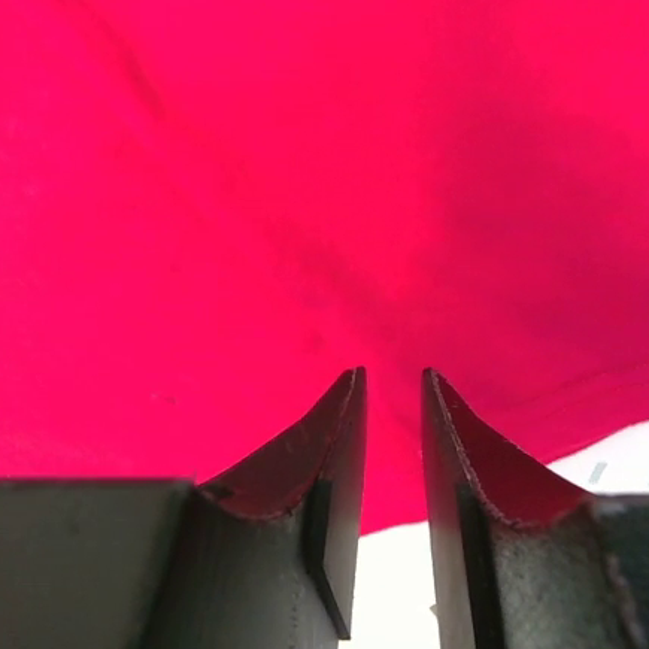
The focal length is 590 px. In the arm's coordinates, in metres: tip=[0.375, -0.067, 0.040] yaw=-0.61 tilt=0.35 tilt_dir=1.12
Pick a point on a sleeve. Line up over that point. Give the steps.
Sleeve: pixel (621, 279)
Going straight down, the gripper lands at: (398, 321)
Gap right in the picture ≈ 0.061 m
Gap up in the picture ≈ 0.017 m
Picture right, in the arm's axes = (cos(yaw), sin(yaw)) = (cos(-0.61), sin(-0.61)) = (0.820, -0.573)
Picture up, in the arm's axes = (-sin(yaw), cos(yaw)) = (0.573, 0.820)
Move = gap right × picture right + gap up × picture up = 0.061 × (0.820, -0.573) + 0.017 × (0.573, 0.820) = (0.060, -0.021) m
New position = tip + move = (0.375, -0.067) + (0.060, -0.021) = (0.435, -0.088) m
Distance to move = √(0.060² + (-0.021)²) = 0.064 m
Lined up to begin with (within 0.02 m)? 0.064 ≥ 0.02, so no
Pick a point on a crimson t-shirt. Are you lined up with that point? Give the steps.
Crimson t-shirt: pixel (217, 175)
Going straight down, the gripper lands at: (398, 321)
Gap right in the picture ≈ -0.048 m
Gap up in the picture ≈ 0.043 m
Picture right, in the arm's axes = (cos(yaw), sin(yaw)) = (cos(-0.61), sin(-0.61)) = (0.820, -0.573)
Picture up, in the arm's axes = (-sin(yaw), cos(yaw)) = (0.573, 0.820)
Move = gap right × picture right + gap up × picture up = -0.048 × (0.820, -0.573) + 0.043 × (0.573, 0.820) = (-0.015, 0.063) m
New position = tip + move = (0.375, -0.067) + (-0.015, 0.063) = (0.360, -0.004) m
Distance to move = √((-0.015)² + 0.063²) = 0.065 m
Lined up (within 0.02 m)? 0.065 ≥ 0.02, so no
